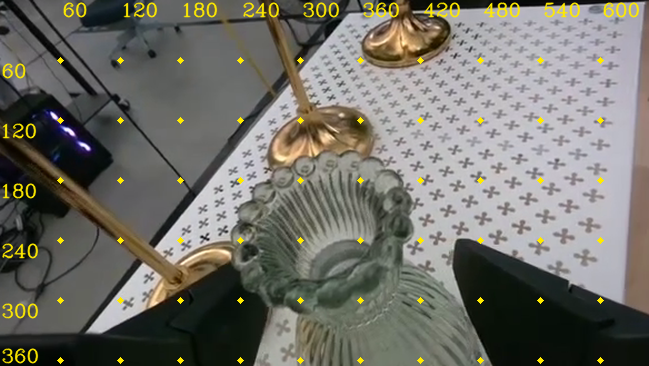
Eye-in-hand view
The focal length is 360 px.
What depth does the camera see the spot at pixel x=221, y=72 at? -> About 2.5 m
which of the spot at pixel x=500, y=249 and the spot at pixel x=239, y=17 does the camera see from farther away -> The spot at pixel x=239, y=17
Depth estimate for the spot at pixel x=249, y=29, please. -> About 2.9 m
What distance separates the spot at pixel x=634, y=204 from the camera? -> About 0.3 m
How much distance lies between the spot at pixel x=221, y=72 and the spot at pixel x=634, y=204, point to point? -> About 2.6 m
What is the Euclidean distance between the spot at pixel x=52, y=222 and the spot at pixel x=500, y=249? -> About 2.4 m
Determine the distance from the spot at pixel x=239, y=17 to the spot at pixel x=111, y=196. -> About 1.9 m
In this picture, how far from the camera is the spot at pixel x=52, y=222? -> About 1.9 m
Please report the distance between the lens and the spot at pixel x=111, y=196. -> About 2.0 m
